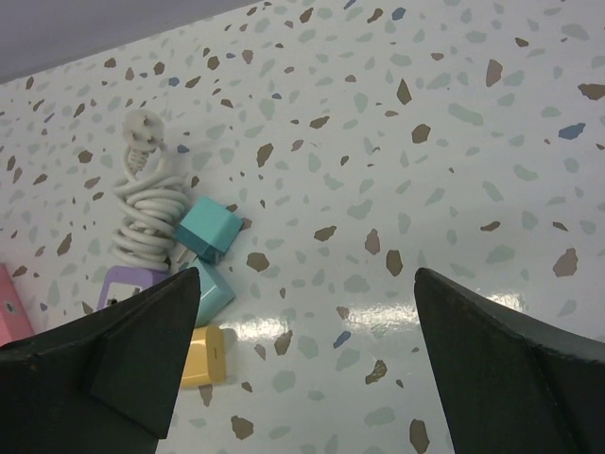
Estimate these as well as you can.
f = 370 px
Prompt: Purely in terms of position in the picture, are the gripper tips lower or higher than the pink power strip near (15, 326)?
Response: higher

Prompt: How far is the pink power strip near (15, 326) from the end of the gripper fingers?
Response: 12.9 inches

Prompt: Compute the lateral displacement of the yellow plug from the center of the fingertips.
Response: 3.0 inches left

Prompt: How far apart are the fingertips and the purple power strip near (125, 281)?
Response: 8.5 inches

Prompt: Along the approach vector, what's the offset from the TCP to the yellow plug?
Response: 0.7 inches

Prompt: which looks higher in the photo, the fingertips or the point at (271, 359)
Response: the fingertips

